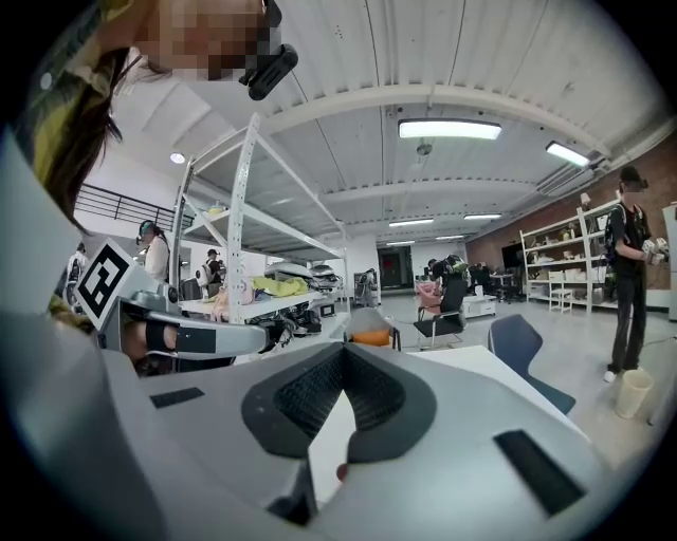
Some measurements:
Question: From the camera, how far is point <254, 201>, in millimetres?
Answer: 1305

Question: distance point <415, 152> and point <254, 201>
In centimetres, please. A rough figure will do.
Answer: 236

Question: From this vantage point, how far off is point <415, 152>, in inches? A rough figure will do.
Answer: 80

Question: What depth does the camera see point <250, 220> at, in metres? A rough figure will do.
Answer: 0.65

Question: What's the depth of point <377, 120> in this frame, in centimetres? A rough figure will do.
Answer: 152

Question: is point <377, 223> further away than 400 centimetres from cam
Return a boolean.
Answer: true

